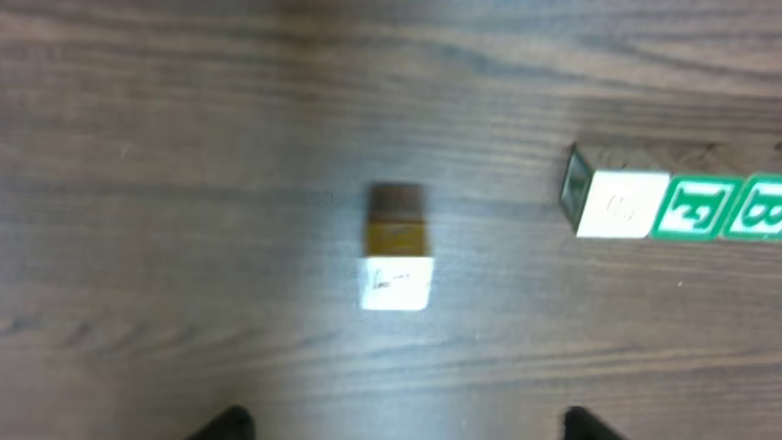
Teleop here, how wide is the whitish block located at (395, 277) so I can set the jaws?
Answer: around 3.0 centimetres
